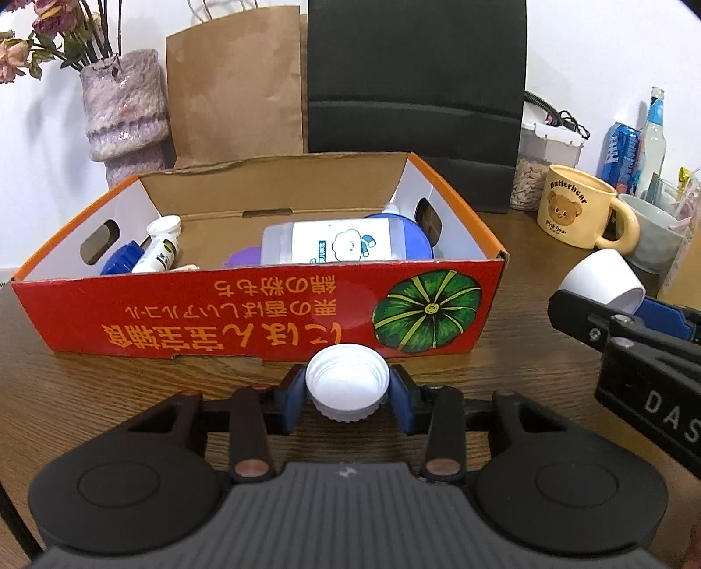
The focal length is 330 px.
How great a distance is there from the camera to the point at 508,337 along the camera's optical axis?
211 mm

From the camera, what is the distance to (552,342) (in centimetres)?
20.4

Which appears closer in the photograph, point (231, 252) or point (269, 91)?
point (231, 252)

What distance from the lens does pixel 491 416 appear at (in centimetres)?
9.4

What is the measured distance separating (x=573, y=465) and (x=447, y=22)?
15.88 inches

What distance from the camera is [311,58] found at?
294 mm

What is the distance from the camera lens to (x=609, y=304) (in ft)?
0.361

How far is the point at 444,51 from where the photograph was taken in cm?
28.2

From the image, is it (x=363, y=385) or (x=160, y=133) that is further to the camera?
(x=160, y=133)

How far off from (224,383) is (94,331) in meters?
0.101

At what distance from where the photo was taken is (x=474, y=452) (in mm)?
139

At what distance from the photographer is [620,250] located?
0.286 metres

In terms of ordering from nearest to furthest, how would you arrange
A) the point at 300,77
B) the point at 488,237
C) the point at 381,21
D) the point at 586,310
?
the point at 586,310
the point at 488,237
the point at 381,21
the point at 300,77

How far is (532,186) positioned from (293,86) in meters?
0.341

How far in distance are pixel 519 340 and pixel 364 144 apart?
272mm

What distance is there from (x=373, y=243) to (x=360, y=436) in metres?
0.104

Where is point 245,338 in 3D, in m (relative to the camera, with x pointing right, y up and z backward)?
(-0.058, -0.026, -0.177)

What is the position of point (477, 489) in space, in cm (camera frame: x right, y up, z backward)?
(2.5, -3.8, -5.1)

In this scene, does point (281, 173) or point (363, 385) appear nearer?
point (363, 385)

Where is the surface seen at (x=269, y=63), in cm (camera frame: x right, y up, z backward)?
(-10.1, 29.1, -33.2)

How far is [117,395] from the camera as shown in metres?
0.164

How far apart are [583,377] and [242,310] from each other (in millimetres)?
222

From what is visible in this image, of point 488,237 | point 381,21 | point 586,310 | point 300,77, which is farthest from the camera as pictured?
point 300,77
